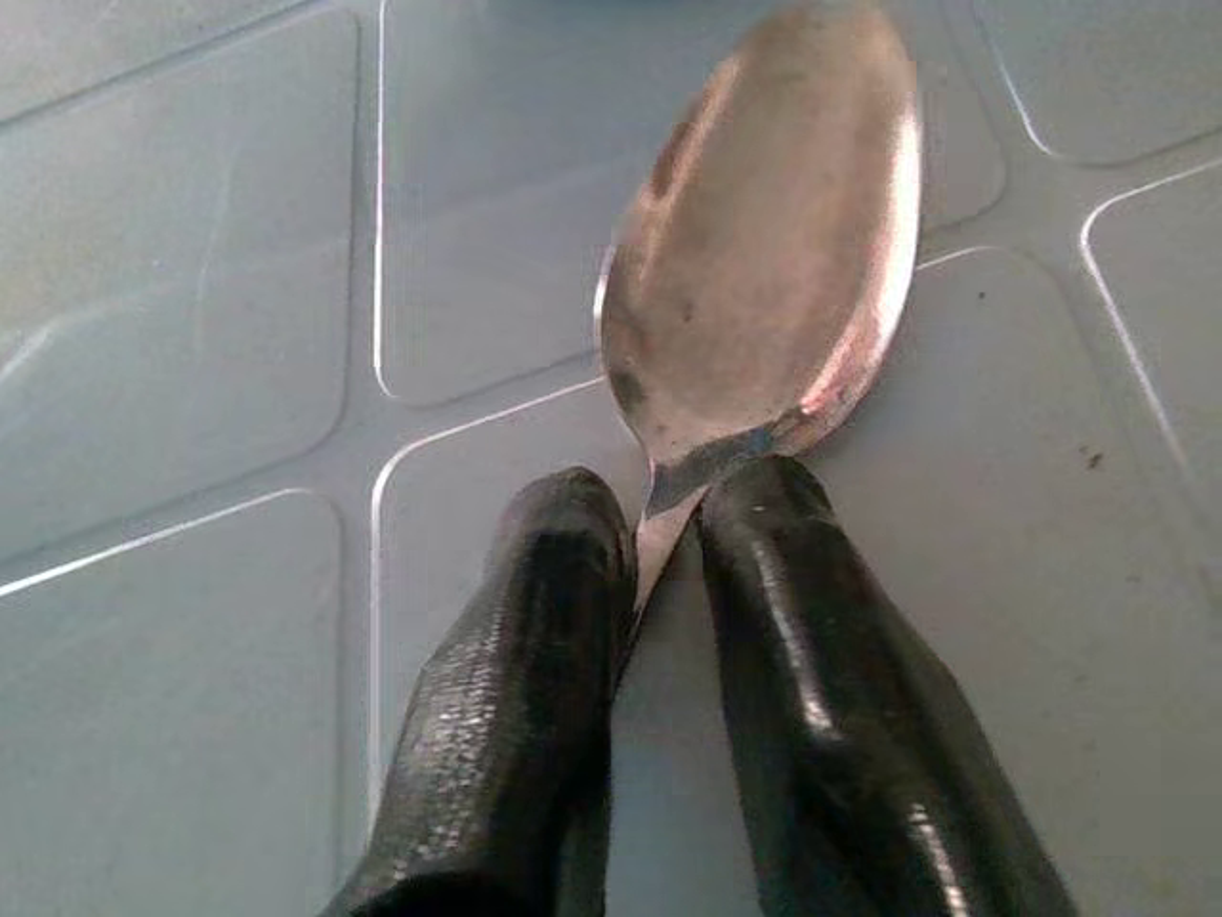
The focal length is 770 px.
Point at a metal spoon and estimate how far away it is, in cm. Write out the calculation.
Position in the image: (766, 287)
Endpoints: (619, 228), (877, 373)
Size in pixels = sqrt((877 - 619)^2 + (373 - 228)^2) = 296 px
Physical size: about 4.4 cm
Depth = focal length * physical size / size in pixels = 770 * 4.4 / 296 = 11.4 cm
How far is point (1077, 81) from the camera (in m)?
0.111
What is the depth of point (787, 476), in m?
0.095
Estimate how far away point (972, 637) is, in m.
0.090
